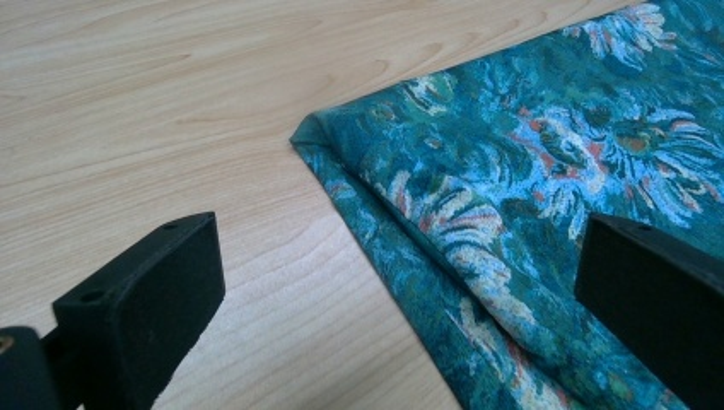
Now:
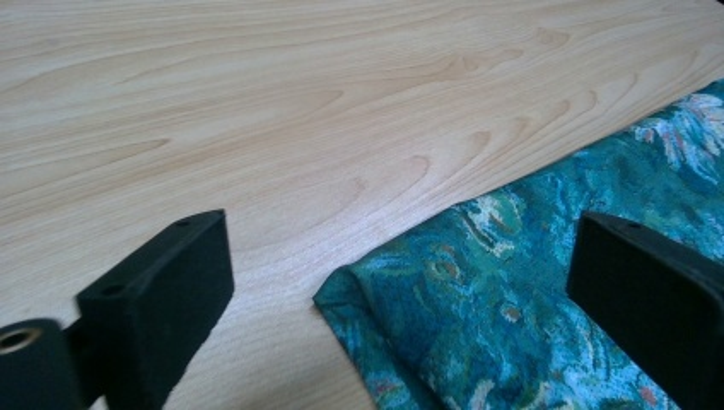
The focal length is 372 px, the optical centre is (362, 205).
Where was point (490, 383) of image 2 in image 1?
[407, 173]
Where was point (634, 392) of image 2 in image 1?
[528, 194]
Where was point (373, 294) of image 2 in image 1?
[328, 127]
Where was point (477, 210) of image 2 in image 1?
[415, 84]
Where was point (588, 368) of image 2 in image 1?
[494, 181]
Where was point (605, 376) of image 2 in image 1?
[507, 185]
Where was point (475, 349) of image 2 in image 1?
[397, 154]
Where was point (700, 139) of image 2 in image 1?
[631, 37]
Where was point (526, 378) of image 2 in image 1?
[435, 172]
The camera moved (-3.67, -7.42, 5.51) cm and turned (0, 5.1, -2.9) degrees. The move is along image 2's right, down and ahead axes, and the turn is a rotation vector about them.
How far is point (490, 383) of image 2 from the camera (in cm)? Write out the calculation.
Match in image 1: (407, 173)
Lens distortion: small
Without the rotation = (407, 173) rotated by (0, -5.1, 2.9) degrees = (375, 175)
Parallax in y = 175 - 383 = -208 px
Pixels from centre = 175 - 205 = -30 px
Depth = (focal length * move down - pixels from centre * move ahead) / parallax = (372 * (-7.42) - (-30) * 5.51) / (-208) = (-2760.24 - (-165.3)) / (-208) = -2594.94 / (-208) = 12.5 cm
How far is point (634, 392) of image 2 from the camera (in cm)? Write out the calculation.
Match in image 1: (528, 194)
Lens distortion: small
Without the rotation = (528, 194) rotated by (0, -5.1, 2.9) degrees = (490, 202)
Parallax in y = 202 - 392 = -190 px
Pixels from centre = 202 - 205 = -3 px
Depth = (focal length * move down - pixels from centre * move ahead) / parallax = (372 * (-7.42) - (-3) * 5.51) / (-190) = (-2760.24 - (-16.53)) / (-190) = -2743.71 / (-190) = 14.4 cm
